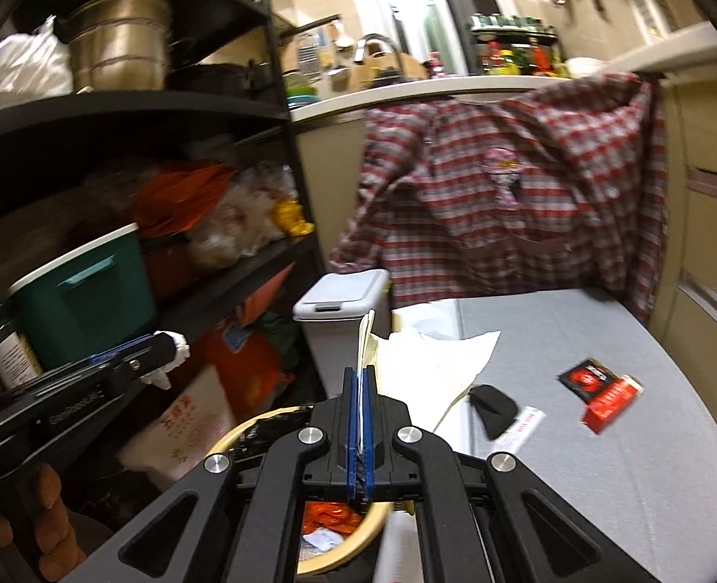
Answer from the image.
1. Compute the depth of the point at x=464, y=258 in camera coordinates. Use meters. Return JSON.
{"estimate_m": 0.748}
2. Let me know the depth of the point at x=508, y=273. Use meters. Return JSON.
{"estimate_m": 0.700}
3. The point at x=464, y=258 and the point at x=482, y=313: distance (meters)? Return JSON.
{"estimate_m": 0.217}
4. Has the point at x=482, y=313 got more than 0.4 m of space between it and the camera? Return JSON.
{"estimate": true}
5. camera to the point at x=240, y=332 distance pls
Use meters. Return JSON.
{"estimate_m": 0.628}
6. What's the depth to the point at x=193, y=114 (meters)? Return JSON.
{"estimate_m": 0.421}
